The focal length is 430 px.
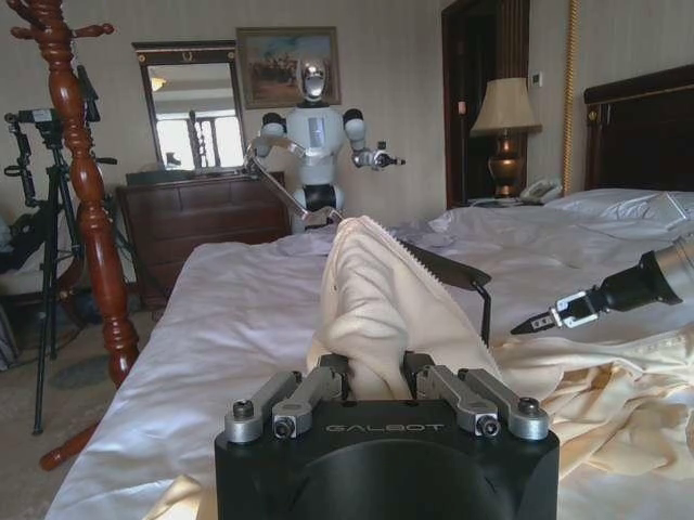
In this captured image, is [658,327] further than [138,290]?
No

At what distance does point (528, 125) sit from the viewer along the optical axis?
2557 mm

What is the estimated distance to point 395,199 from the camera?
13.025ft

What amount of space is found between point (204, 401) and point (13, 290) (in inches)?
113.01

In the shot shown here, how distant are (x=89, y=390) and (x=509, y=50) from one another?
318.9 cm

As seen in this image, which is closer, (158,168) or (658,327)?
(658,327)

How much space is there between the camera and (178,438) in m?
0.520

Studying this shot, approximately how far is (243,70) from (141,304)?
1980 mm

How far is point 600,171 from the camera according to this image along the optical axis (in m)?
2.271

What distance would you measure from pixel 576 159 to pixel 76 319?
328.9cm

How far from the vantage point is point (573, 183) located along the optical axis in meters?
2.515

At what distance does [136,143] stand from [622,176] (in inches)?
129.08

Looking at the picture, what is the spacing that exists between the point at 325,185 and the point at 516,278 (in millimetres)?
1395

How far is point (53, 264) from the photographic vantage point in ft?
5.850

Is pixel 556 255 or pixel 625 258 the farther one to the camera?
pixel 556 255

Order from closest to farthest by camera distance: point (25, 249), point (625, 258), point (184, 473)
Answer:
point (184, 473) < point (625, 258) < point (25, 249)

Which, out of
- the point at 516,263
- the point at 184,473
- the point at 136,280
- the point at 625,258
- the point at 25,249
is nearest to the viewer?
the point at 184,473

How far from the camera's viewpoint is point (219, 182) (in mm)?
3102

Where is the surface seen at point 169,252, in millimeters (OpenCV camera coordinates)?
(-1307, -97, 3101)

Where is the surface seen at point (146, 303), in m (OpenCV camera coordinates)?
(-1.466, 0.273, 3.083)

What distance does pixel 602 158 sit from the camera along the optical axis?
225.0cm

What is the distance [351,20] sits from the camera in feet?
11.567

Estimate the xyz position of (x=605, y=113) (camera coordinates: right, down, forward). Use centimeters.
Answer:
(131.6, -78.8, 218.0)
